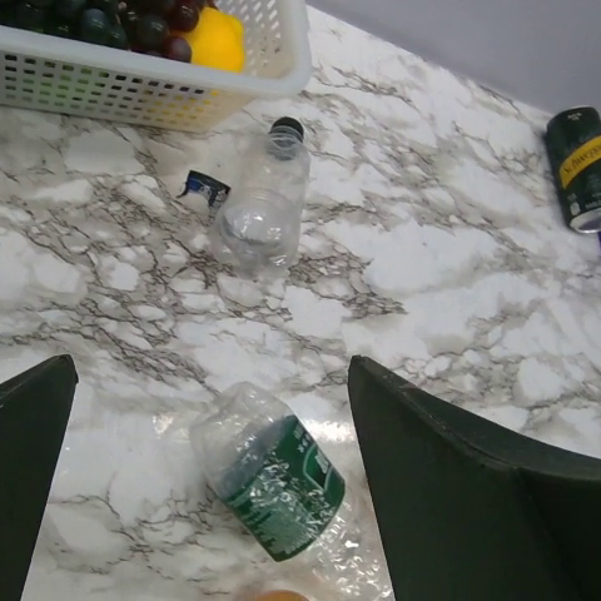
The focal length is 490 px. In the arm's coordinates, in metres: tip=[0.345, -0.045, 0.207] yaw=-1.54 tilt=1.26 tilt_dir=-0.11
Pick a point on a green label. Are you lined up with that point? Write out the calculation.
Green label: at (286, 506)
Spot straight below the gripper: (100, 431)
Gap right in the image ≈ 0.104 m
Gap up in the image ≈ -0.044 m
Image right, in the arm's axes = (cos(yaw), sin(yaw)) = (cos(-1.54), sin(-1.54)) = (0.031, -1.000)
Image up, in the arm's axes = (-sin(yaw), cos(yaw)) = (1.000, 0.031)
Move = gap right * image right + gap up * image up = 0.104 * (0.031, -1.000) + (-0.044) * (1.000, 0.031) = (-0.041, -0.105) m
Target = tip + move = (0.345, -0.045) + (-0.041, -0.105) = (0.304, -0.150) m
Length of the move = sqrt((-0.041)^2 + (-0.105)^2) = 0.113 m
Lined up (within 0.02 m)? 0.113 >= 0.02, so no
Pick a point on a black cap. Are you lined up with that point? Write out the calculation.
Black cap: at (283, 124)
Spot straight below the gripper: (100, 431)
Gap right in the image ≈ 0.125 m
Gap up in the image ≈ 0.256 m
Image right, in the arm's axes = (cos(yaw), sin(yaw)) = (cos(-1.54), sin(-1.54)) = (0.031, -1.000)
Image up, in the arm's axes = (-sin(yaw), cos(yaw)) = (1.000, 0.031)
Move = gap right * image right + gap up * image up = 0.125 * (0.031, -1.000) + 0.256 * (1.000, 0.031) = (0.260, -0.117) m
Target = tip + move = (0.345, -0.045) + (0.260, -0.117) = (0.605, -0.162) m
Length of the move = sqrt(0.260^2 + (-0.117)^2) = 0.285 m
Lined up (within 0.02 m)? 0.285 >= 0.02, so no
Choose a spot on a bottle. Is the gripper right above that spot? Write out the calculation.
Bottle: at (264, 466)
Spot straight below the gripper: (100, 431)
Gap right in the image ≈ 0.091 m
Gap up in the image ≈ -0.022 m
Image right, in the arm's axes = (cos(yaw), sin(yaw)) = (cos(-1.54), sin(-1.54)) = (0.031, -1.000)
Image up, in the arm's axes = (-sin(yaw), cos(yaw)) = (1.000, 0.031)
Move = gap right * image right + gap up * image up = 0.091 * (0.031, -1.000) + (-0.022) * (1.000, 0.031) = (-0.019, -0.092) m
Target = tip + move = (0.345, -0.045) + (-0.019, -0.092) = (0.326, -0.137) m
Length of the move = sqrt((-0.019)^2 + (-0.092)^2) = 0.094 m
Lined up (within 0.02 m)? 0.094 >= 0.02, so no
